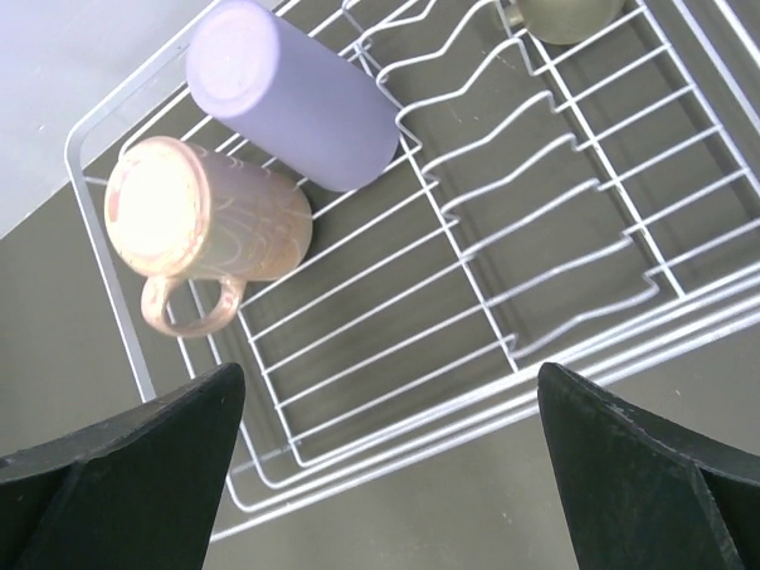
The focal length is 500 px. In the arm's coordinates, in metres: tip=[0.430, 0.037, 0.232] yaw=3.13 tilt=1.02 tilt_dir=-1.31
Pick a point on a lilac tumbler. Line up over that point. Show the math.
Lilac tumbler: pixel (264, 78)
Spot straight below the gripper: (516, 361)
Gap right in the picture ≈ -0.093 m
Gap up in the picture ≈ 0.142 m
Picture right, in the arm's axes = (cos(yaw), sin(yaw)) = (cos(3.13), sin(3.13)) = (-1.000, 0.012)
Picture up, in the arm's axes = (-sin(yaw), cos(yaw)) = (-0.012, -1.000)
Move = gap right × picture right + gap up × picture up = -0.093 × (-1.000, 0.012) + 0.142 × (-0.012, -1.000) = (0.091, -0.143) m
Target = tip + move = (0.430, 0.037) + (0.091, -0.143) = (0.521, -0.106) m
Distance to move = √(0.091² + (-0.143)²) = 0.169 m
Lined up before the move (within 0.02 m)? 0.169 ≥ 0.02, so no
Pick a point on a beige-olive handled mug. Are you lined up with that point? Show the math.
Beige-olive handled mug: pixel (191, 213)
Spot straight below the gripper: (516, 361)
Gap right in the picture ≈ -0.156 m
Gap up in the picture ≈ 0.084 m
Picture right, in the arm's axes = (cos(yaw), sin(yaw)) = (cos(3.13), sin(3.13)) = (-1.000, 0.012)
Picture up, in the arm's axes = (-sin(yaw), cos(yaw)) = (-0.012, -1.000)
Move = gap right × picture right + gap up × picture up = -0.156 × (-1.000, 0.012) + 0.084 × (-0.012, -1.000) = (0.155, -0.086) m
Target = tip + move = (0.430, 0.037) + (0.155, -0.086) = (0.585, -0.049) m
Distance to move = √(0.155² + (-0.086)²) = 0.177 m
Lined up (within 0.02 m)? 0.177 ≥ 0.02, so no
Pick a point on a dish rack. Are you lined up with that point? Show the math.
Dish rack: pixel (585, 206)
Spot straight below the gripper: (516, 361)
Gap right in the picture ≈ 0.049 m
Gap up in the picture ≈ 0.104 m
Picture right, in the arm's axes = (cos(yaw), sin(yaw)) = (cos(3.13), sin(3.13)) = (-1.000, 0.012)
Picture up, in the arm's axes = (-sin(yaw), cos(yaw)) = (-0.012, -1.000)
Move = gap right × picture right + gap up × picture up = 0.049 × (-1.000, 0.012) + 0.104 × (-0.012, -1.000) = (-0.050, -0.103) m
Target = tip + move = (0.430, 0.037) + (-0.050, -0.103) = (0.380, -0.066) m
Distance to move = √((-0.050)² + (-0.103)²) = 0.114 m
Lined up (within 0.02 m)? 0.114 ≥ 0.02, so no
